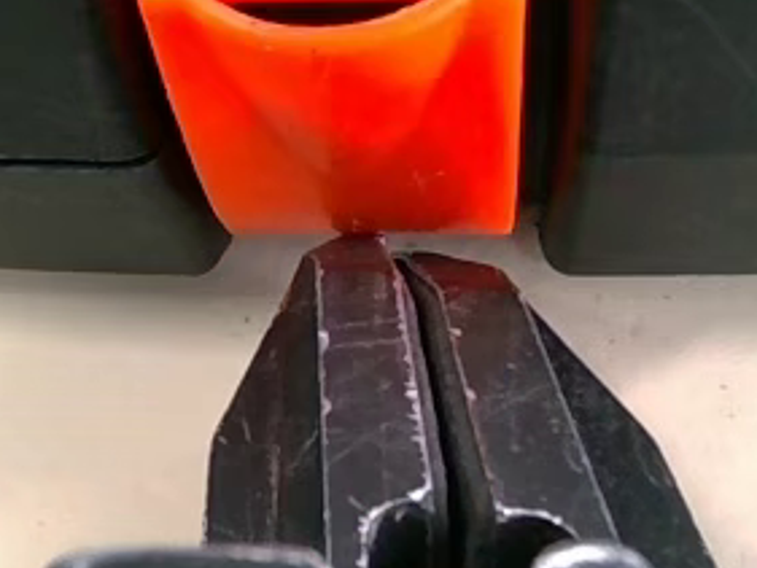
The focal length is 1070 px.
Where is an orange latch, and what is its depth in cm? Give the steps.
Position in the image: (327, 87)
Edge pixels: (154, 56), (523, 56)
Span in pixels = 523 − 154 = 369 px
Actual span ≈ 2.6 cm
Distance = focal length × actual span / span in pixels = 1070 × 2.6 / 369 = 7.5 cm
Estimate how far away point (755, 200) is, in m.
0.088
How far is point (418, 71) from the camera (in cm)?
7.2
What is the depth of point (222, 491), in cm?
6.7
